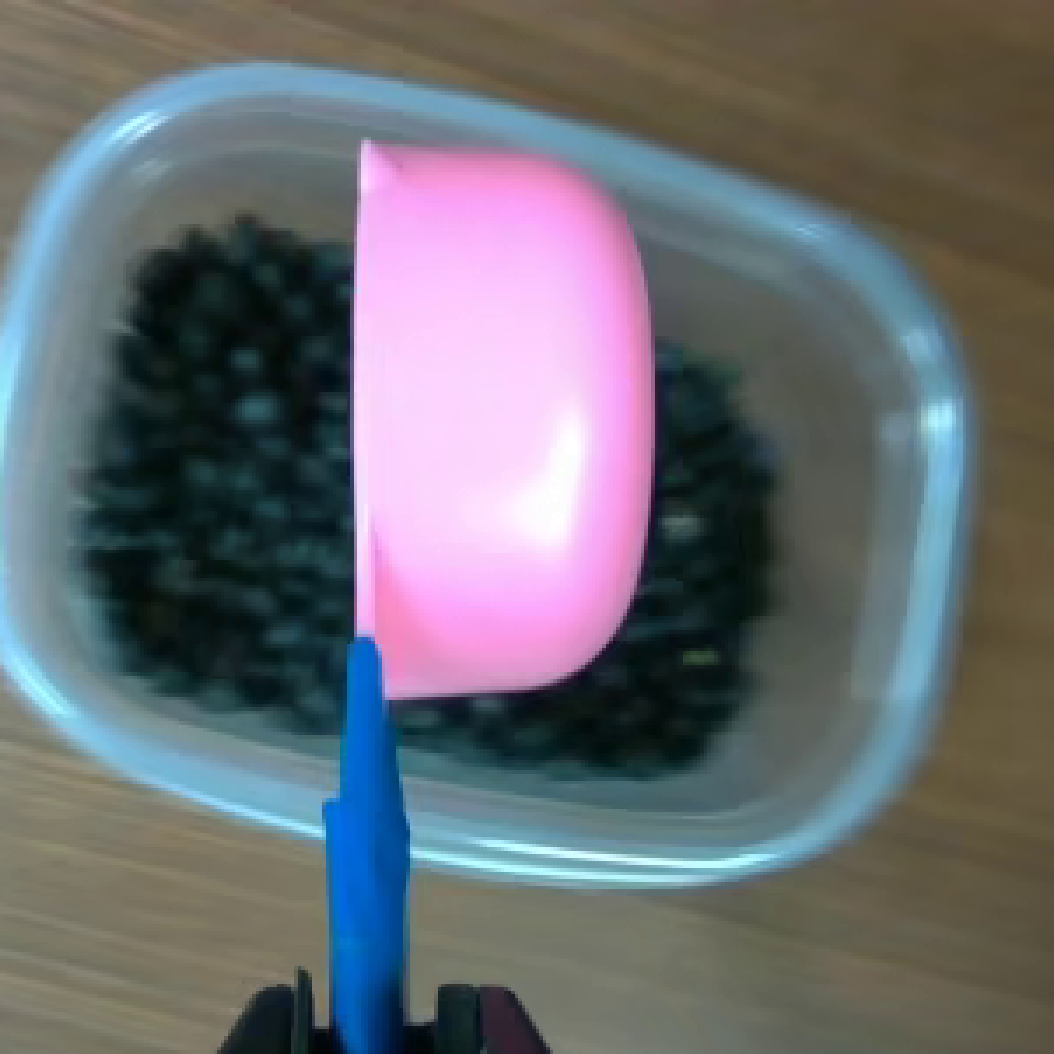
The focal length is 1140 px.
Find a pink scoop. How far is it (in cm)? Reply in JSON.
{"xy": [498, 274], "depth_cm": 13.3}
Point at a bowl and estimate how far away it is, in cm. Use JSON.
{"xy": [229, 141], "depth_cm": 18.1}
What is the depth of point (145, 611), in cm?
20.6
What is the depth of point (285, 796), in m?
0.178
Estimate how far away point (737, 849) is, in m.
0.189
